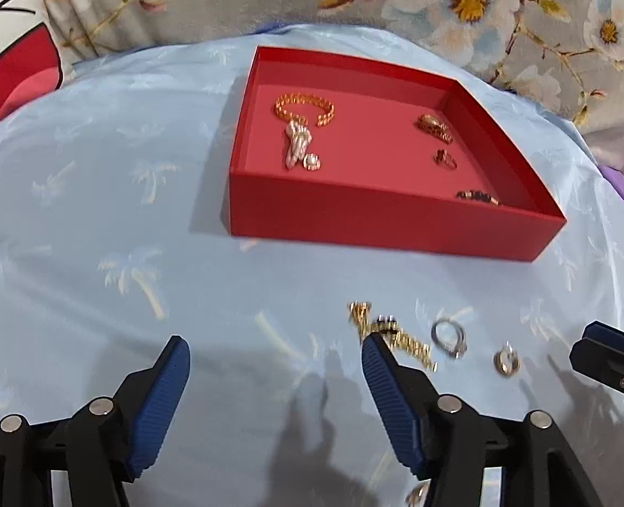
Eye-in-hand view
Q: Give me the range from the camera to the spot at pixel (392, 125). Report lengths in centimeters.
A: 32.5 cm
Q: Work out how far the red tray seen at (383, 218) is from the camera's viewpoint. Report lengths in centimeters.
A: 18.9 cm
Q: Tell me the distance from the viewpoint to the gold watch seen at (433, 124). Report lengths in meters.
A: 0.321 m
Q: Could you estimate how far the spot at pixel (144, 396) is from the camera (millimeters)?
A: 73 mm
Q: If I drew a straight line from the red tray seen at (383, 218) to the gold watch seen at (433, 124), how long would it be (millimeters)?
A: 197 mm
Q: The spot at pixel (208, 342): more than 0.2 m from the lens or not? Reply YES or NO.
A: NO
